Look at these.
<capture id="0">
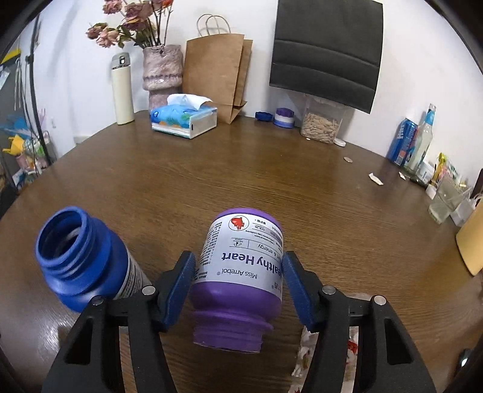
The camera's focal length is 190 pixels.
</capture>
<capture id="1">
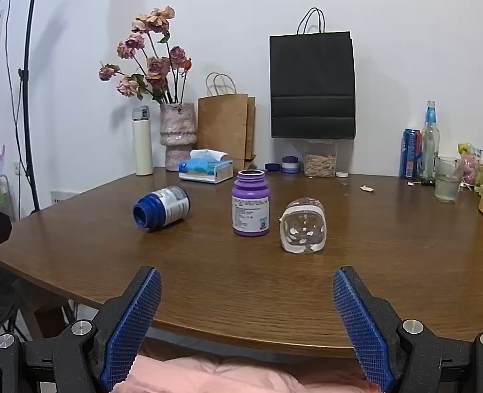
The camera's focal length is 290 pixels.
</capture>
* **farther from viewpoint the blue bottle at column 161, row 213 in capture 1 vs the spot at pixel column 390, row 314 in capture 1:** The blue bottle at column 161, row 213 in capture 1
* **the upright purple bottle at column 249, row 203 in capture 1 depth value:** 0.448m
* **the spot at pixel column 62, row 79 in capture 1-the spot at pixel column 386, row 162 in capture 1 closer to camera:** The spot at pixel column 386, row 162 in capture 1
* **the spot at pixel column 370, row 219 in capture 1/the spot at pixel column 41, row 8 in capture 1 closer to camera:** The spot at pixel column 370, row 219 in capture 1
